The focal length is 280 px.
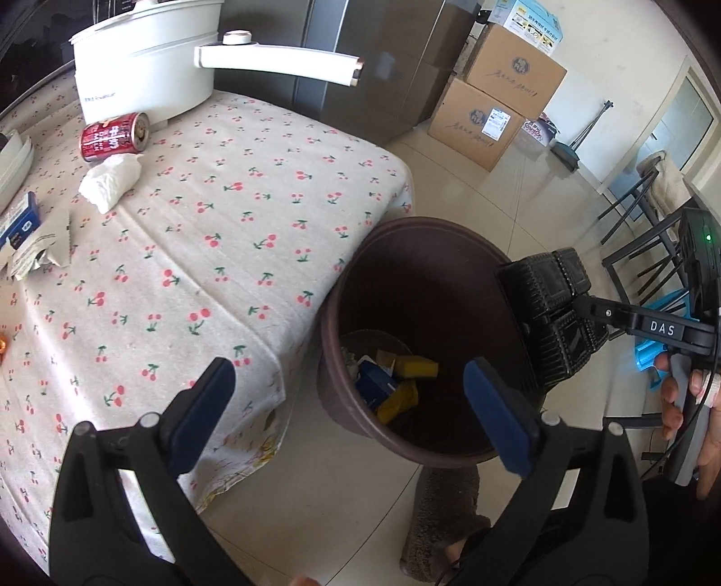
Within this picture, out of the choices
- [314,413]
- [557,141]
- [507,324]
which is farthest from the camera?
[557,141]

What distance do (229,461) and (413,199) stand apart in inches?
13.43

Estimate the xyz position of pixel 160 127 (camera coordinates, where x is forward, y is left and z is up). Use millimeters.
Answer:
(259, 248, 206)

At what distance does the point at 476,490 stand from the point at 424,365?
0.880 ft

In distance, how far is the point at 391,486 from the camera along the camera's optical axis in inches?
15.43

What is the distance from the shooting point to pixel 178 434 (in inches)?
2.33

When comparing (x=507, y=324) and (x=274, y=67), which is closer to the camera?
(x=274, y=67)

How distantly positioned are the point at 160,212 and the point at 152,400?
15.3cm

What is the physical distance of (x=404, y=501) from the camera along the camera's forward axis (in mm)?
380

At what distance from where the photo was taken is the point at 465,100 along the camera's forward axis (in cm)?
82.9

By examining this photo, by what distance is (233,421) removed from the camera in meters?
0.140

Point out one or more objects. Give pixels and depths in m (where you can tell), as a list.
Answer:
- torn wrapper (40, 252)
- dark brown trash bin (347, 288)
- cherry-print tablecloth (203, 252): 0.181 m
- blue box (376, 383): 0.402 m
- white electric pot (144, 63)
- red can (113, 137)

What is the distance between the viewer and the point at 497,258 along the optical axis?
30.5 cm

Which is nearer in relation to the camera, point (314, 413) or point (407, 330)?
point (314, 413)

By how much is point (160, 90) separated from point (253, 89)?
0.287m

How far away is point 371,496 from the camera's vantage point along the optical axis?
377 mm

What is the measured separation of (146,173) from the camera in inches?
8.43

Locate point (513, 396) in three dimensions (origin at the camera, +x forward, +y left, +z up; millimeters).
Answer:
(75, -55, -38)
